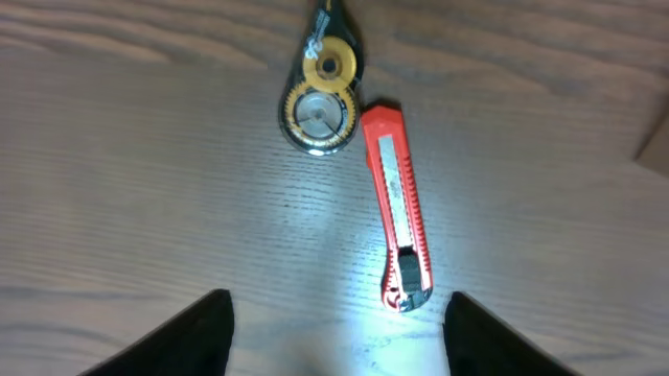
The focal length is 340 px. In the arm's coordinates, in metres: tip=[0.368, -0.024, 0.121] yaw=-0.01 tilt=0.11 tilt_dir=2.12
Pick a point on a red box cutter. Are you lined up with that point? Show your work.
Red box cutter: at (408, 276)
Spot straight below the gripper: (348, 168)
Error right in the picture ~ 0.042 m
Error up in the picture ~ -0.069 m
Picture right, in the arm's axes = (cos(yaw), sin(yaw)) = (cos(-0.01), sin(-0.01)) = (1.000, -0.010)
Picture up, in the arm's axes = (-sin(yaw), cos(yaw)) = (0.010, 1.000)
Move = error right * picture right + error up * picture up = 0.042 * (1.000, -0.010) + (-0.069) * (0.010, 1.000) = (0.041, -0.069) m
Goal = tip + move = (0.368, -0.024) + (0.041, -0.069) = (0.409, -0.093) m
Distance to move = sqrt(0.041**2 + (-0.069)**2) = 0.080 m
Lined up (within 0.02 m)? 0.080 >= 0.02, so no
